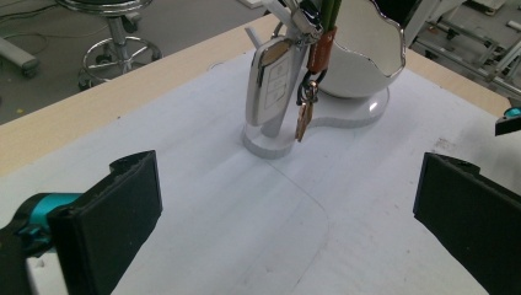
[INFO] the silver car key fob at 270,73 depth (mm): 193
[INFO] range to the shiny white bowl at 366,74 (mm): 282
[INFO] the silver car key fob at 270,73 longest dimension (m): 0.067
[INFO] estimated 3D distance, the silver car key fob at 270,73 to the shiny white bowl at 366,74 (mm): 139
